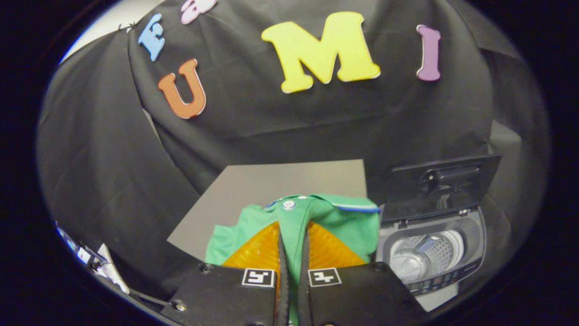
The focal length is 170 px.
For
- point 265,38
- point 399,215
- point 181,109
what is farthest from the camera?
point 181,109

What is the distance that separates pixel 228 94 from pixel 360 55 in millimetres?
538

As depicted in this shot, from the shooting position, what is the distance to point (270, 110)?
65.5 centimetres

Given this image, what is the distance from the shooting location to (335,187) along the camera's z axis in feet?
1.04

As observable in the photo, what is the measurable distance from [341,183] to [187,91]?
798 millimetres

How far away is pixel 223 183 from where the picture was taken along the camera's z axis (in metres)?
0.41

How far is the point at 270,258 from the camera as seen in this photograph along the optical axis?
89 millimetres

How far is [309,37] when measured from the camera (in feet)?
1.39

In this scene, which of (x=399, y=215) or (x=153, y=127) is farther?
(x=153, y=127)

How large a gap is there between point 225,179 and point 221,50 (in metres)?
0.57

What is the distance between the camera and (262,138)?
2.472 ft

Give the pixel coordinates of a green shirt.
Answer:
(347,224)

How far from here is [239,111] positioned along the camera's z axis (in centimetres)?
68.0

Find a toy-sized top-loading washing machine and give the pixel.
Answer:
(433, 251)

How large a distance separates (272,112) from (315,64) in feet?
0.90

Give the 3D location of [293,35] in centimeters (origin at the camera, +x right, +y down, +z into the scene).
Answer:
(0.7, -48.5, 42.6)

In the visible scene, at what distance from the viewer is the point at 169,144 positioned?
887mm

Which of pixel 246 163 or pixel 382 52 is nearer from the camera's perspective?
pixel 382 52

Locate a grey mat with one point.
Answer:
[269, 186]

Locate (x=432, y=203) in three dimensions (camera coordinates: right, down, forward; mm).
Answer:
(374, 131, 328)
